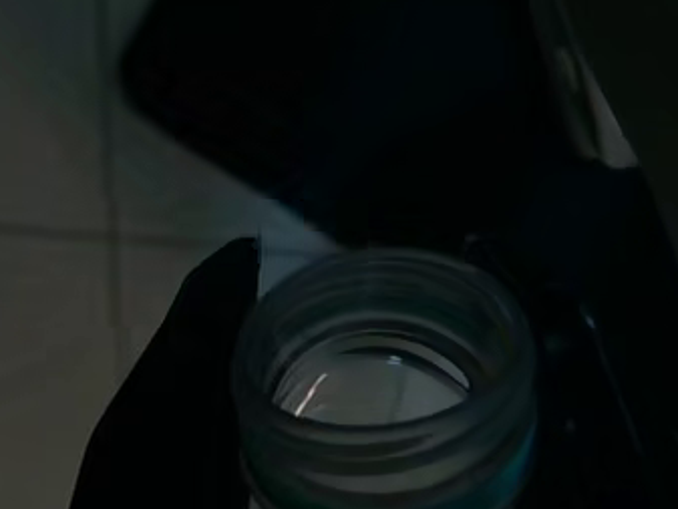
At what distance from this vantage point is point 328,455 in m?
0.070

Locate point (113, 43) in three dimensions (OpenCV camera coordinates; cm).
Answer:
(-15.6, -14.8, 55.1)

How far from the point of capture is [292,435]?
2.79 inches

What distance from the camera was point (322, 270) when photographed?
8.9 centimetres

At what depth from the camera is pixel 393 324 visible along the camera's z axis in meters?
0.088

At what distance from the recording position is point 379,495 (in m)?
0.072

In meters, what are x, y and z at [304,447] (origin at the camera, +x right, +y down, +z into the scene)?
(-0.003, 0.016, 0.070)

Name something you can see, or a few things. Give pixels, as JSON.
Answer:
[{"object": "clear jar", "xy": [385, 419]}]

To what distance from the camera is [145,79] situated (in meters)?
0.571

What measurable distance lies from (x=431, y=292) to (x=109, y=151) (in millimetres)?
555

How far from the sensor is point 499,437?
7.3cm

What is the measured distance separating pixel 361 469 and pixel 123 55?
538 millimetres

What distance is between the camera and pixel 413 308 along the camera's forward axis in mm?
88
